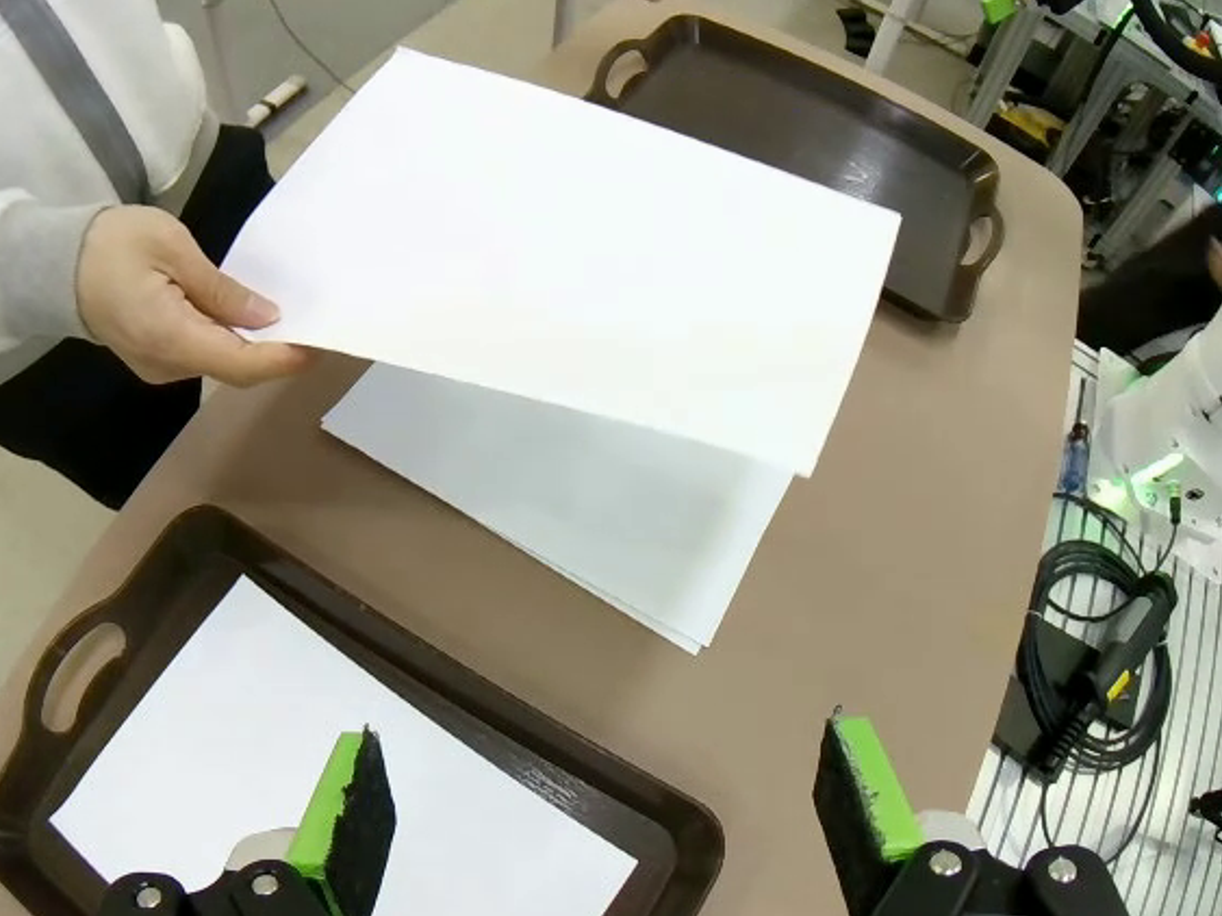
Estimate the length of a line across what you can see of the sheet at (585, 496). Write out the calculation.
Actual span ≈ 30.2 cm
Edge pixels: (339, 402), (750, 560)
Span in the image = sqrt((750 - 339)^2 + (560 - 402)^2) = 440 px
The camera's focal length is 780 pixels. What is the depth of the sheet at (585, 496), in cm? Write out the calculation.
Depth = focal length * actual span / span in the image = 780 * 30.2 / 440 = 53.5 cm
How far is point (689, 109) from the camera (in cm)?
69.7
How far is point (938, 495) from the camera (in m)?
0.550
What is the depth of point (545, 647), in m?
0.472
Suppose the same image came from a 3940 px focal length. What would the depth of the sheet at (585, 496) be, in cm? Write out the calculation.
Depth = focal length * actual span / span in the image = 3940 * 30.2 / 440 = 270.4 cm
